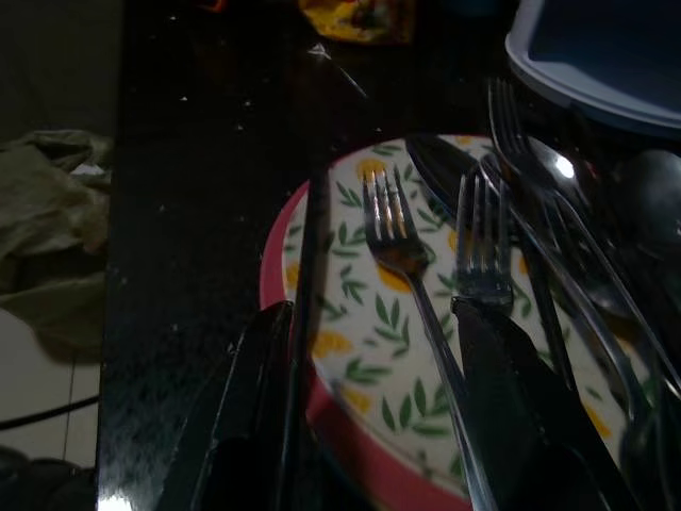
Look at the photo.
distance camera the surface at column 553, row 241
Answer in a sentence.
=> The camera depth at the surface at column 553, row 241 is 7.2 in.
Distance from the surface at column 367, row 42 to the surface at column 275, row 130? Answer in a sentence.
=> Measured point to point, the surface at column 275, row 130 and the surface at column 367, row 42 are 6.1 in apart.
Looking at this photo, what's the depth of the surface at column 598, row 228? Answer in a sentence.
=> The surface at column 598, row 228 lies at roughly 7.2 in from the camera.
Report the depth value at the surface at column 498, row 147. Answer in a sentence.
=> The range from the camera to the surface at column 498, row 147 is 9.0 in.
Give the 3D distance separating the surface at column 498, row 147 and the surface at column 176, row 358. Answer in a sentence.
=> The surface at column 498, row 147 and the surface at column 176, row 358 sit about 7.4 in from each other.
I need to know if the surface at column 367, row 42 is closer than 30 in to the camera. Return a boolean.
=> true
